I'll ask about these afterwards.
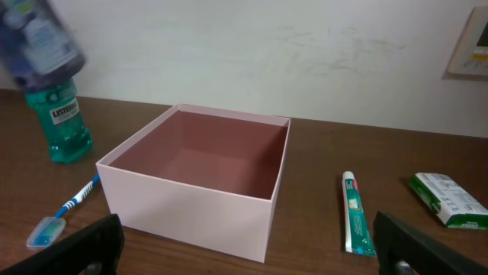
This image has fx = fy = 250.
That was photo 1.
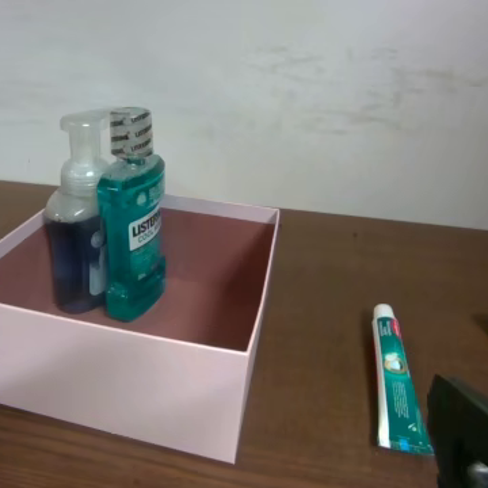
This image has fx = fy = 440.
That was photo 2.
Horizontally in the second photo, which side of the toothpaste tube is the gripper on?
left
